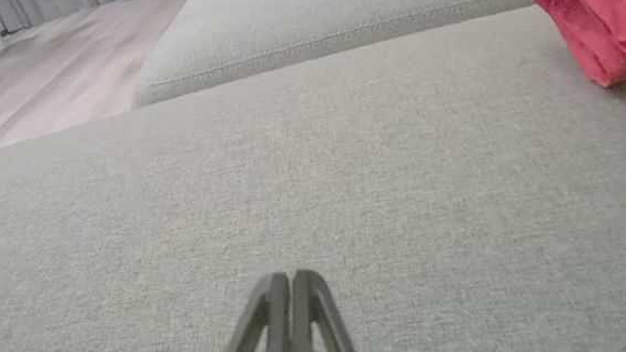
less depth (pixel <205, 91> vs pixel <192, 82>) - Pixel <205, 91>
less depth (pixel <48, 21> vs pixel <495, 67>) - Pixel <495, 67>
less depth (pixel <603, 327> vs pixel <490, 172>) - Pixel <603, 327>
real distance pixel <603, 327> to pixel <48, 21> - 4.396 m
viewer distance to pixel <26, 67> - 2.751 m
